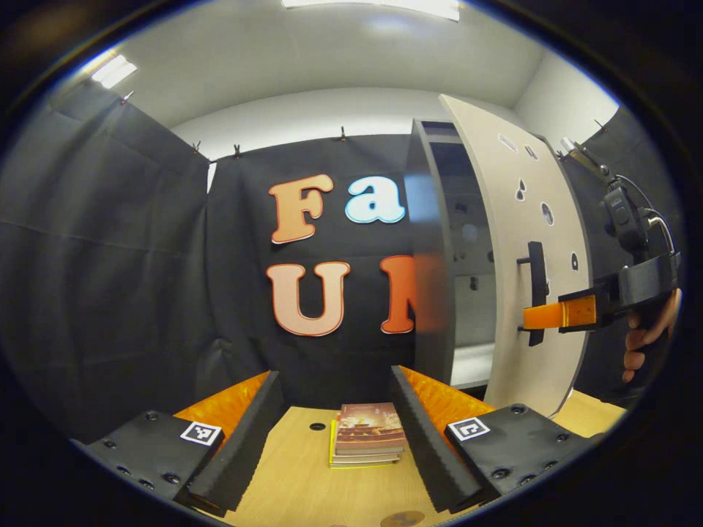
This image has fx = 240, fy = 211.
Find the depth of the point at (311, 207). Around 92.2cm.
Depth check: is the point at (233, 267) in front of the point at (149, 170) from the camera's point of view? No.
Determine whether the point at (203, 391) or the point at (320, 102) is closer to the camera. The point at (203, 391).
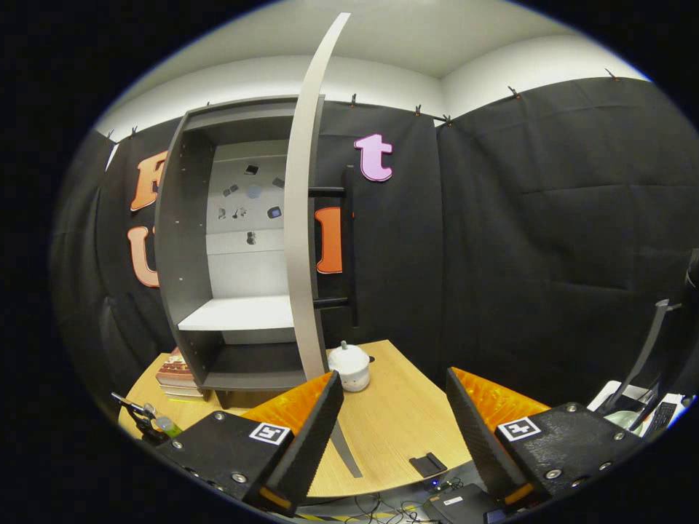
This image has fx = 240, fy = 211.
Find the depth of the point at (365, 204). Around 89.8cm.
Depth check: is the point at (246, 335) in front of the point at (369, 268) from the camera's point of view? Yes.
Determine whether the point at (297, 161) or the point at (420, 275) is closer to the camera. The point at (297, 161).
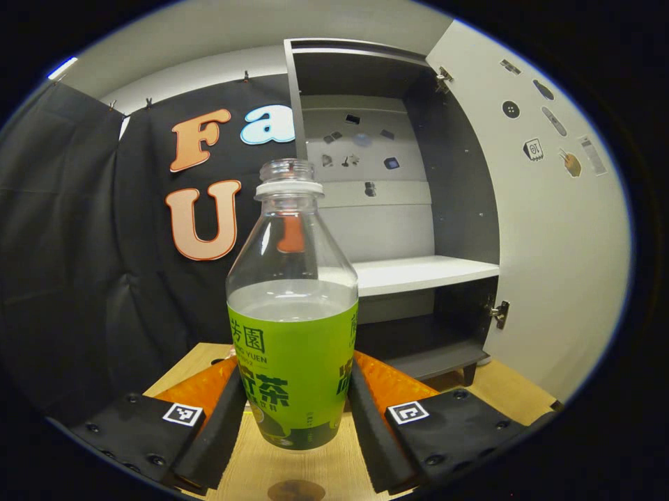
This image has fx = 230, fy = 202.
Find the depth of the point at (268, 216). Around 9.7cm.
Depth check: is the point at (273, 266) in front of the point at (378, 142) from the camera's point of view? Yes.
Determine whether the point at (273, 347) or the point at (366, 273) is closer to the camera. The point at (273, 347).
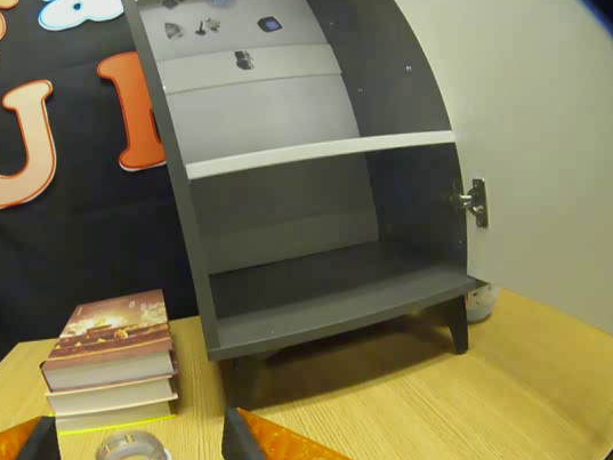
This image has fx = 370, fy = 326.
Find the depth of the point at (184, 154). Around 60.4cm.
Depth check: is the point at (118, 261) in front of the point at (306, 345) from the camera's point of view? No.
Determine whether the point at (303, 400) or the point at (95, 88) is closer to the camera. The point at (303, 400).
